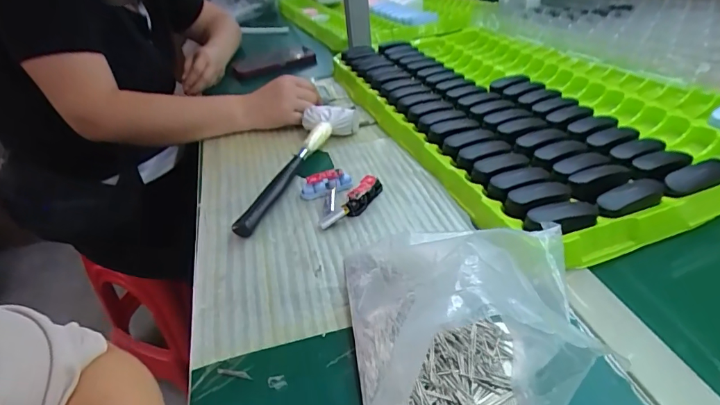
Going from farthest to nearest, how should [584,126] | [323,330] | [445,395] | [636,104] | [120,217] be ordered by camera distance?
[120,217], [636,104], [584,126], [323,330], [445,395]

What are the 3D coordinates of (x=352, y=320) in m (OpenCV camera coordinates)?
(-0.007, 0.095, 0.345)

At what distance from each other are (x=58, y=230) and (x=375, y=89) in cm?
57.4

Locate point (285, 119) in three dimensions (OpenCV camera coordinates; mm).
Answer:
(-110, -123, 619)

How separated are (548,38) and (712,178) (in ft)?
1.22

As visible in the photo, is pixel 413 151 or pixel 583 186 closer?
pixel 583 186

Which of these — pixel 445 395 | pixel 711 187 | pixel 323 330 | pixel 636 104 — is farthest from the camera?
pixel 636 104

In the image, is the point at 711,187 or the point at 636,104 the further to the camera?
the point at 636,104

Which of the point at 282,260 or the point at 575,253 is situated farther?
the point at 282,260

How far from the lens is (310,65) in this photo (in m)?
0.82

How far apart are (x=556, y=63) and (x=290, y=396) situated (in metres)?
0.65

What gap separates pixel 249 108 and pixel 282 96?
0.06 meters

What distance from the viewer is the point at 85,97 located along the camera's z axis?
579 mm

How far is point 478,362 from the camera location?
310 mm

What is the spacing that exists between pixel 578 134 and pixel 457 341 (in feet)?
1.03

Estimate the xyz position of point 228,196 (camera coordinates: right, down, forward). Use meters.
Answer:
(-0.156, -0.007, 0.497)

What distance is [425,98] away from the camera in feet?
1.96

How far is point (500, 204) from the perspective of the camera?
1.353 feet

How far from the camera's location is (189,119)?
2.041 feet

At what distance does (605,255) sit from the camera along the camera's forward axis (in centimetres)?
38.2

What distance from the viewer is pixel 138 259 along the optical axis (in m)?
0.76

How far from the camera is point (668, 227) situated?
1.297ft

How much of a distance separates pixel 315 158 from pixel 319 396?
1.038 ft
